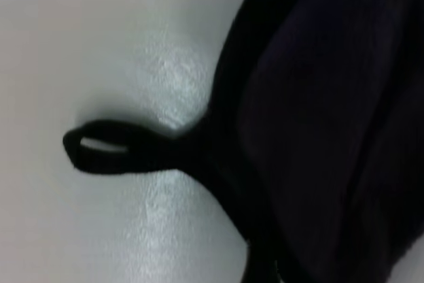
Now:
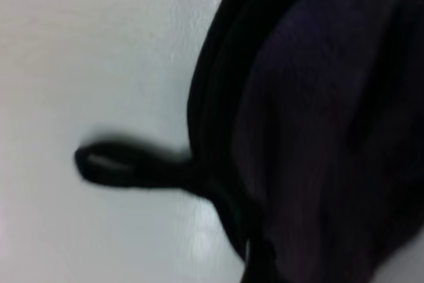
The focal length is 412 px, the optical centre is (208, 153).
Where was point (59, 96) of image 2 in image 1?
[15, 18]
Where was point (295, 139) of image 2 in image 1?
[269, 79]
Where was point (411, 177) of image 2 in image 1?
[382, 127]
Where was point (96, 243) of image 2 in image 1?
[35, 207]
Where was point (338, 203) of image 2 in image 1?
[308, 155]
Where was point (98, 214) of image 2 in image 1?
[42, 170]
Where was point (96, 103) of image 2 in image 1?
[55, 30]
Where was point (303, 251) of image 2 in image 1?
[270, 212]
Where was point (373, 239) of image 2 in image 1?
[343, 200]
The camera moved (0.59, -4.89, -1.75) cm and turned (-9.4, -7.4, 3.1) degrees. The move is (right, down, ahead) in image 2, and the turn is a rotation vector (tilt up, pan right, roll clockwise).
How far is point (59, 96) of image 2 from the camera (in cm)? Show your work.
In image 1: (15, 18)
Lens distortion: small
With the camera's turn undone = (15, 18) rotated by (9.4, 7.4, -3.1) degrees = (57, -42)
Disparity in y = -42 − 96 = -138 px
Pixels from centre = -42 − 153 = -195 px
Depth = (focal length × move down − pixels from centre × move ahead) ÷ disparity = (412 × (-4.89) − (-195) × (-1.75)) ÷ (-138) = (-2014.68 − 341.25) ÷ (-138) = -2355.93 ÷ (-138) = 17.1 cm
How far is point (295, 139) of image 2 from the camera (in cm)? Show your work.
In image 1: (269, 79)
Lens distortion: small
With the camera's turn undone = (269, 79) rotated by (9.4, 7.4, -3.1) degrees = (323, -2)
Disparity in y = -2 − 139 = -141 px
Pixels from centre = -2 − 153 = -155 px
Depth = (focal length × move down − pixels from centre × move ahead) ÷ disparity = (412 × (-4.89) − (-155) × (-1.75)) ÷ (-141) = (-2014.68 − 271.25) ÷ (-141) = -2285.93 ÷ (-141) = 16.2 cm
